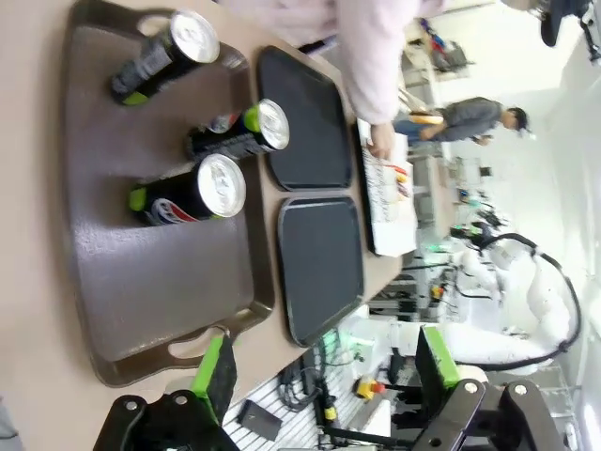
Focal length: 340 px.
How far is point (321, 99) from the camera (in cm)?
69.3
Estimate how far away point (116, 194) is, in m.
0.329
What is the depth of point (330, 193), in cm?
70.4
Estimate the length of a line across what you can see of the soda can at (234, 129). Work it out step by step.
Actual size ~ 4.8 cm
Edges: (231, 115), (242, 157)
Size in the image = sqrt((242 - 231)**2 + (157 - 115)**2) = 43 px
